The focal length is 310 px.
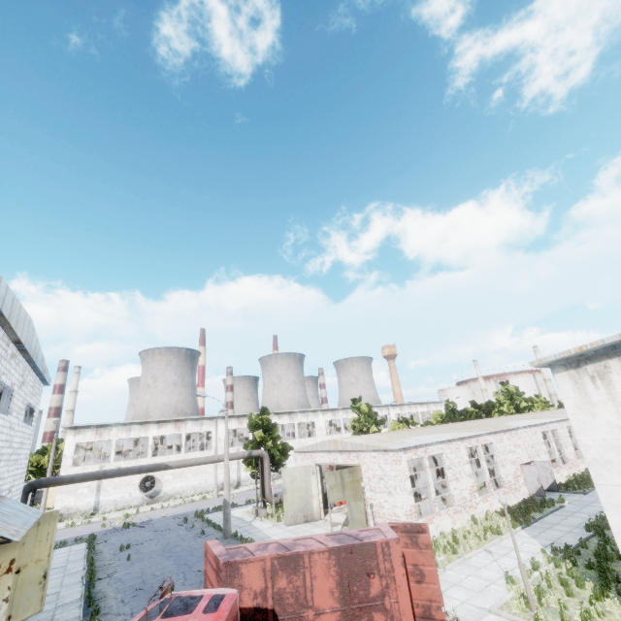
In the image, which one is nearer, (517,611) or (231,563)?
(231,563)

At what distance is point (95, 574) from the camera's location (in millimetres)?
17516

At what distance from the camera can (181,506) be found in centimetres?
3525

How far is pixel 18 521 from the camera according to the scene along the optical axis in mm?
10891

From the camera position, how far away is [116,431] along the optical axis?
39156 mm

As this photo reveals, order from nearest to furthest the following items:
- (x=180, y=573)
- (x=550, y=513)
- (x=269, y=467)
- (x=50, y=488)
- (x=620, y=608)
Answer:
1. (x=620, y=608)
2. (x=180, y=573)
3. (x=550, y=513)
4. (x=269, y=467)
5. (x=50, y=488)

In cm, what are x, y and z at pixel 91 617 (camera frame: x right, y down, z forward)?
(-901, 1265, 1279)

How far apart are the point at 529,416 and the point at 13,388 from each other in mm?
44595

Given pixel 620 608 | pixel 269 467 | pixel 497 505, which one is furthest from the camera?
pixel 269 467

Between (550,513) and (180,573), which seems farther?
(550,513)

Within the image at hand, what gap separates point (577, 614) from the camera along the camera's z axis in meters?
10.1

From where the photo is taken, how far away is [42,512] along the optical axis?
13484 mm

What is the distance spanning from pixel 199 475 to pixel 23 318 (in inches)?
1476

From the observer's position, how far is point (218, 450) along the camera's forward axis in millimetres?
44656

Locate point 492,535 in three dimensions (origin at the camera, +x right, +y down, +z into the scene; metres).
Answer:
(10.34, 12.76, 17.64)

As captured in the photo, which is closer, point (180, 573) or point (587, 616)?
point (587, 616)

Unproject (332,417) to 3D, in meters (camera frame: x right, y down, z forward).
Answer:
(3.99, 19.62, 56.81)

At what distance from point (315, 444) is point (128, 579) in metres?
13.8

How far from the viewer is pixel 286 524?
76.7 feet

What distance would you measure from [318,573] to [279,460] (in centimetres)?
2254

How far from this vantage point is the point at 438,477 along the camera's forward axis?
35281 mm

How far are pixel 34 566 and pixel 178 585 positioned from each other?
6.37 meters

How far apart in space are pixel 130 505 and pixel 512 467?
1622 inches
